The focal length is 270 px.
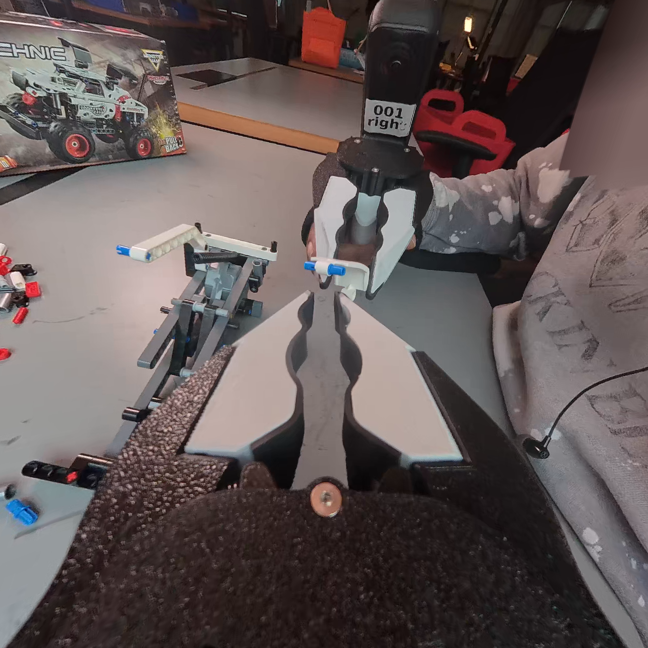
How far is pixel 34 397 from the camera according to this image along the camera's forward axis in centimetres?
17.8

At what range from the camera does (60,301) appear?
233 millimetres

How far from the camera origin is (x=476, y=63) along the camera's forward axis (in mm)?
3850

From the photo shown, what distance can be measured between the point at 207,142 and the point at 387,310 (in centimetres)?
52.6

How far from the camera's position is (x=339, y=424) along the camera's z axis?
7.98 inches

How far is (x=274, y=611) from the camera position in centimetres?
3.9

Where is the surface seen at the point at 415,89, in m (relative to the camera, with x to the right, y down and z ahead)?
(0.066, -0.170, 0.197)

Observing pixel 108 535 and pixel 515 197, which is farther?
pixel 515 197

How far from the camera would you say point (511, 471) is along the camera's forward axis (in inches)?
2.37

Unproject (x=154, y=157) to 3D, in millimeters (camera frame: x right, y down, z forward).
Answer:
(-282, -277, 452)

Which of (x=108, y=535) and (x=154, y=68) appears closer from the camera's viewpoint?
(x=108, y=535)

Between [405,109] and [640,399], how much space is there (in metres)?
0.262

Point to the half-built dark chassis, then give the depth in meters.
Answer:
(207, 308), 0.188 meters

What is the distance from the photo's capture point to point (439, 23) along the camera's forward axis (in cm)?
16.3

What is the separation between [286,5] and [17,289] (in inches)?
201.75

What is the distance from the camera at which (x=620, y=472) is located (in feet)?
0.563

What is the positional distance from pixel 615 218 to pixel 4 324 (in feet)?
1.617

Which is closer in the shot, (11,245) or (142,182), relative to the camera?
(11,245)
